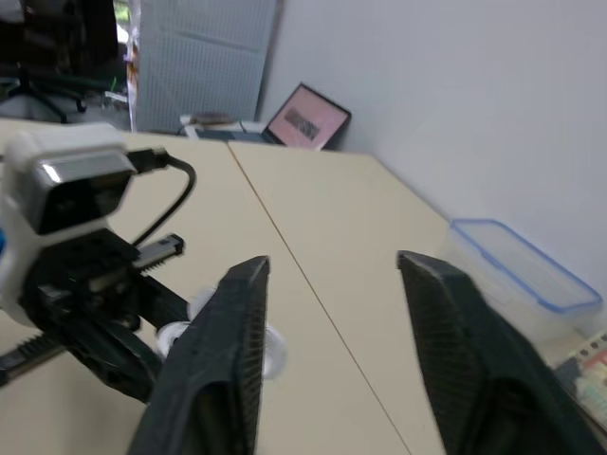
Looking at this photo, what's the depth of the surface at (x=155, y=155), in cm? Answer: 19.8 cm.
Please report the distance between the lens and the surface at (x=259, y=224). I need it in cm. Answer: 53.5 cm.
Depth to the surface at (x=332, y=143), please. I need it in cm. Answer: 104.6 cm.
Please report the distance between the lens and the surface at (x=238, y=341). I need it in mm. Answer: 65 mm.
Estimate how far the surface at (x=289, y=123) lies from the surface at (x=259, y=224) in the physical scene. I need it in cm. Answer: 65.8 cm.
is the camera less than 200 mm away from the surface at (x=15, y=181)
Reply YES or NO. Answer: YES.
